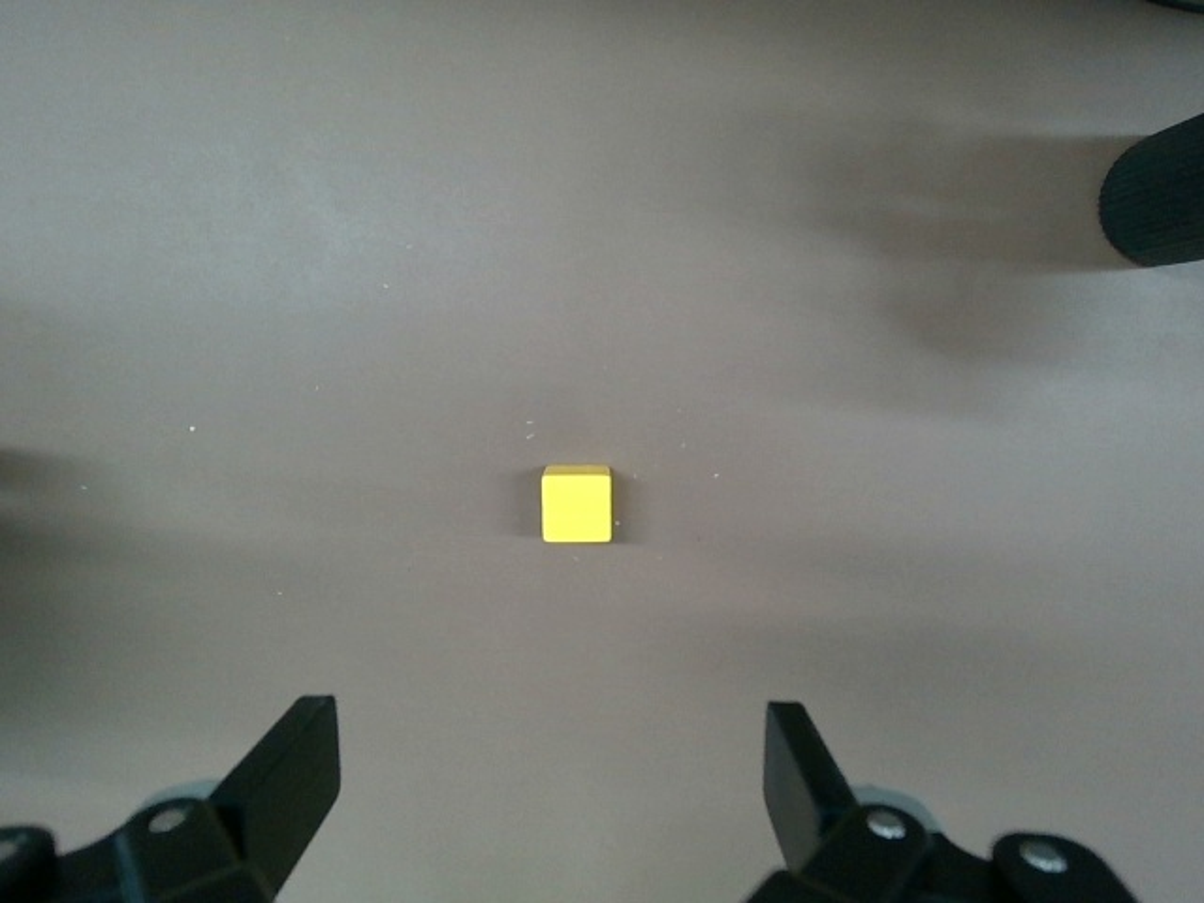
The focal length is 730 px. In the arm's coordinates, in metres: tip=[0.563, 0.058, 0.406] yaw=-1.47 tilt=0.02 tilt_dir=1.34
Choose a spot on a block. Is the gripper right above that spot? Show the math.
Block: pixel (574, 490)
Going straight down, the gripper lands at: (596, 482)
Offset right in the picture ≈ -0.016 m
Offset up in the picture ≈ -0.005 m
Picture right, in the arm's axes = (cos(yaw), sin(yaw)) = (cos(-1.47), sin(-1.47)) = (0.101, -0.995)
Picture up, in the arm's axes = (-sin(yaw), cos(yaw)) = (0.995, 0.101)
Move = offset right × picture right + offset up × picture up = -0.016 × (0.101, -0.995) + (-0.005) × (0.995, 0.101) = (-0.007, 0.015) m
New position = tip + move = (0.563, 0.058) + (-0.007, 0.015) = (0.556, 0.073) m
Distance to move = √((-0.007)² + 0.015²) = 0.017 m
Lined up (within 0.02 m)? 0.017 < 0.02, so yes
